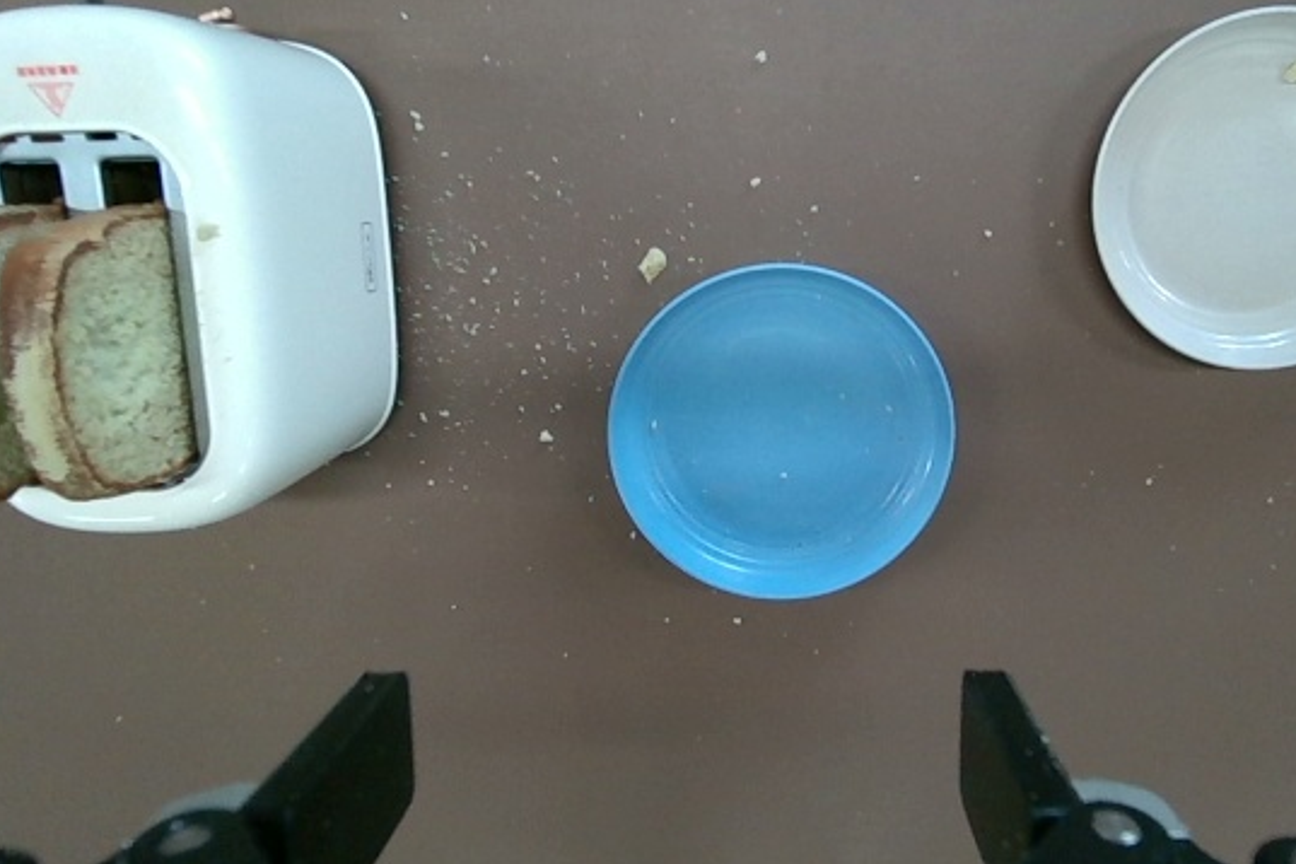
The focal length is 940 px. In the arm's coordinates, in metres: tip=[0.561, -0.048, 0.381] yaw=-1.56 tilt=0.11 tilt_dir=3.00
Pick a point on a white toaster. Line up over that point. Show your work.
White toaster: at (100, 104)
Going straight down, the gripper lands at: (741, 319)
Error right in the picture ≈ -0.250 m
Error up in the picture ≈ 0.118 m
Picture right, in the arm's axes = (cos(yaw), sin(yaw)) = (cos(-1.56), sin(-1.56)) = (0.011, -1.000)
Picture up, in the arm's axes = (-sin(yaw), cos(yaw)) = (1.000, 0.011)
Move = error right * picture right + error up * picture up = -0.250 * (0.011, -1.000) + 0.118 * (1.000, 0.011) = (0.115, 0.251) m
Target = tip + move = (0.561, -0.048) + (0.115, 0.251) = (0.676, 0.203) m
Distance to move = sqrt(0.115^2 + 0.251^2) = 0.276 m
Already lined up (within 0.02 m)? 0.276 >= 0.02, so no
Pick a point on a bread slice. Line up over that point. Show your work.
Bread slice: at (95, 365)
Going straight down, the gripper lands at: (741, 319)
Error right in the picture ≈ -0.232 m
Error up in the picture ≈ 0.023 m (as if seen from straight overhead; perspective puts the point's pixel below the landing spot)
Picture right, in the arm's axes = (cos(yaw), sin(yaw)) = (cos(-1.56), sin(-1.56)) = (0.011, -1.000)
Picture up, in the arm's axes = (-sin(yaw), cos(yaw)) = (1.000, 0.011)
Move = error right * picture right + error up * picture up = -0.232 * (0.011, -1.000) + 0.023 * (1.000, 0.011) = (0.020, 0.232) m
Target = tip + move = (0.561, -0.048) + (0.020, 0.232) = (0.581, 0.184) m
Distance to move = sqrt(0.020^2 + 0.232^2) = 0.233 m
Already lined up (within 0.02 m)? 0.233 >= 0.02, so no
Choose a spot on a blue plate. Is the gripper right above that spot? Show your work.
Blue plate: at (780, 430)
Going straight down, the gripper lands at: (741, 319)
Error right in the picture ≈ 0.021 m
Error up in the picture ≈ -0.068 m
Picture right, in the arm's axes = (cos(yaw), sin(yaw)) = (cos(-1.56), sin(-1.56)) = (0.011, -1.000)
Picture up, in the arm's axes = (-sin(yaw), cos(yaw)) = (1.000, 0.011)
Move = error right * picture right + error up * picture up = 0.021 * (0.011, -1.000) + (-0.068) * (1.000, 0.011) = (-0.068, -0.022) m
Target = tip + move = (0.561, -0.048) + (-0.068, -0.022) = (0.493, -0.070) m
Distance to move = sqrt((-0.068)^2 + (-0.022)^2) = 0.071 m
Lined up (within 0.02 m)? 0.071 >= 0.02, so no
